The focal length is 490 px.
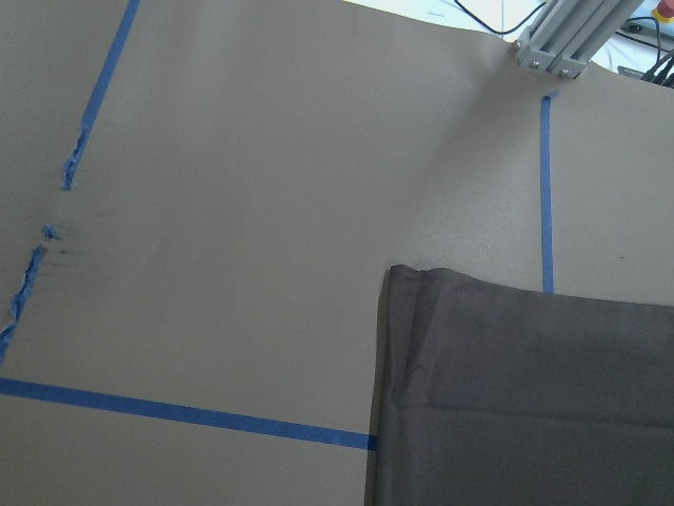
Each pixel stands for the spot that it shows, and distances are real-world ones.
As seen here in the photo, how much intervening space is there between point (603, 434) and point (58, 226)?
44.4 cm

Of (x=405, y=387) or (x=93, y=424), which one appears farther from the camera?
(x=405, y=387)

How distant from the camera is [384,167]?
429 millimetres

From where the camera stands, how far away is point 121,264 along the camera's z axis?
14.17 inches

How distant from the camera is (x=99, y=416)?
12.73 inches

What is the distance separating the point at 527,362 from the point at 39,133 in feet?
1.393

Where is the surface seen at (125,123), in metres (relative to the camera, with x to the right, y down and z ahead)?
(-0.172, -0.107, 0.398)

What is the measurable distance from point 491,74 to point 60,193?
40.2cm

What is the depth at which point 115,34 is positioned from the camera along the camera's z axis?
1.392ft

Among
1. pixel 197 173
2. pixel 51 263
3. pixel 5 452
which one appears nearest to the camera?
pixel 5 452

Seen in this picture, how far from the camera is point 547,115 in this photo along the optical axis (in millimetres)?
481

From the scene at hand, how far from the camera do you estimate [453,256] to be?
1.350 ft

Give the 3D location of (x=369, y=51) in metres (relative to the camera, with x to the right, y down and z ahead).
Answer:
(0.030, -0.196, 0.469)

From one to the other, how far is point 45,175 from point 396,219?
0.276 metres

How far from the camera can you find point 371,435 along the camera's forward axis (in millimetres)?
350

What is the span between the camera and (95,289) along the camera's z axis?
1.150 ft

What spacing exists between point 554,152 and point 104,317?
41.6cm

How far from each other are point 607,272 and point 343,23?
13.25 inches

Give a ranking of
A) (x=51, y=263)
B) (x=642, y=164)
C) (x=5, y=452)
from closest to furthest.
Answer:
(x=5, y=452), (x=51, y=263), (x=642, y=164)

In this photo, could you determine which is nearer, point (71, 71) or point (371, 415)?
point (371, 415)

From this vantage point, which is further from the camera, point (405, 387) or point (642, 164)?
point (642, 164)

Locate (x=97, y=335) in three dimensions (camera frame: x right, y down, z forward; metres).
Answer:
(-0.167, 0.055, 0.340)

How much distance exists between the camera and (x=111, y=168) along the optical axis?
383 mm
